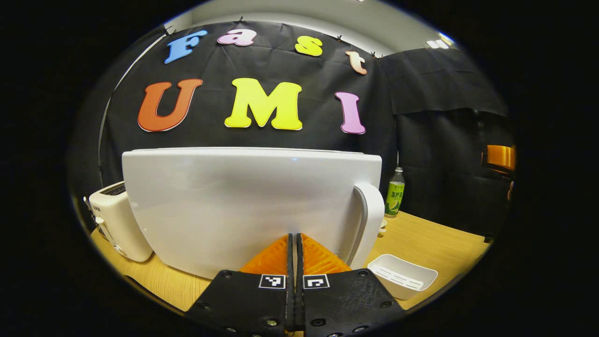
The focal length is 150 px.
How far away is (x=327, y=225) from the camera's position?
16.5cm

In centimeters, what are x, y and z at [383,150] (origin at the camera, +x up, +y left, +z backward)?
(15.2, -56.4, -86.5)

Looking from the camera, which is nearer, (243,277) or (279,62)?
(243,277)

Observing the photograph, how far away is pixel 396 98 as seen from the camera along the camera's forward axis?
0.837 metres

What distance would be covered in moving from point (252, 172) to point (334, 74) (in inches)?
35.87

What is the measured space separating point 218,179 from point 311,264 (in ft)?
0.405

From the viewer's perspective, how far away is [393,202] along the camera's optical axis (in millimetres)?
445

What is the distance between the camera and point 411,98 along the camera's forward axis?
0.713m

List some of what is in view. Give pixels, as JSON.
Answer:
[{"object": "door handle", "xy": [371, 224]}, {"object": "white toaster", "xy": [115, 220]}]

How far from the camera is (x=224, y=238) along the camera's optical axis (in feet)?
0.479

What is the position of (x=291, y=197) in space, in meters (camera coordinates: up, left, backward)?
(-0.033, 0.007, -0.156)

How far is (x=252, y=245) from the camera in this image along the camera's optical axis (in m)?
0.153

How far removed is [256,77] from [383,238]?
0.871m

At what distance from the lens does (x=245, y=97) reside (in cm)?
55.8

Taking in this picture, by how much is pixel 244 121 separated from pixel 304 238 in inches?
22.66

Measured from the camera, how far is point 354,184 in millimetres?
166

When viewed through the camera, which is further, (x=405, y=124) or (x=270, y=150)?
(x=405, y=124)

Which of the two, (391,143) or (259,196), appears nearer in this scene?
(259,196)
